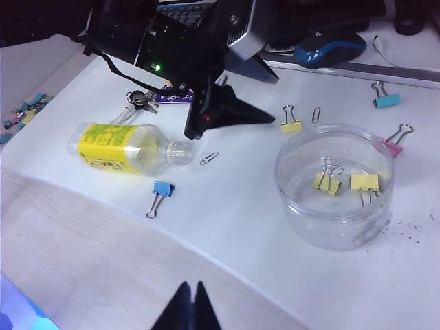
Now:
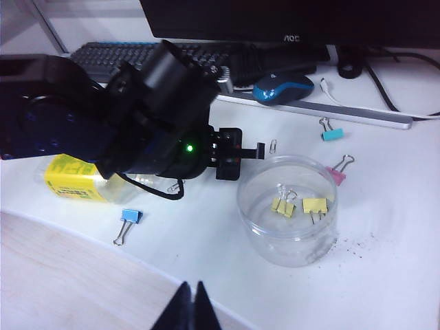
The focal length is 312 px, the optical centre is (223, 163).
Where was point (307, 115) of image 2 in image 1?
[357, 79]
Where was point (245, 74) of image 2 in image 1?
[286, 34]
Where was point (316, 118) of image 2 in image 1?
[368, 82]
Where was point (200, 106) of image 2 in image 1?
moved
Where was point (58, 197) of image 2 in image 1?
[91, 169]
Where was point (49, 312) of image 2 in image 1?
[87, 281]
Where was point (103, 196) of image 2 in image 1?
[135, 168]
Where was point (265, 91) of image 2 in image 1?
[308, 52]
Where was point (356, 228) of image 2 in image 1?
[413, 209]
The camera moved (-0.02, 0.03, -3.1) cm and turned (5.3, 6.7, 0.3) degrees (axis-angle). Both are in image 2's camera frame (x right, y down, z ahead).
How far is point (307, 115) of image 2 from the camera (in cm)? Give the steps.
Same point in image 1: (357, 79)
Lens distortion: small
Corrected for the turn = (357, 79) rotated by (-5.3, -6.7, -0.3) degrees = (313, 112)
Disparity in x = 313 − 307 = 6 px, too small to triangulate
Depth by eye ≈ 47.1 cm
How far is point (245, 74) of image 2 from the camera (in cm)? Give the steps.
Same point in image 1: (286, 34)
Lens distortion: small
Corrected for the turn = (286, 34) rotated by (-5.3, -6.7, -0.3) degrees = (247, 68)
Disparity in y = 68 − 74 = -6 px, too small to triangulate
Depth by eye ≈ 53.8 cm
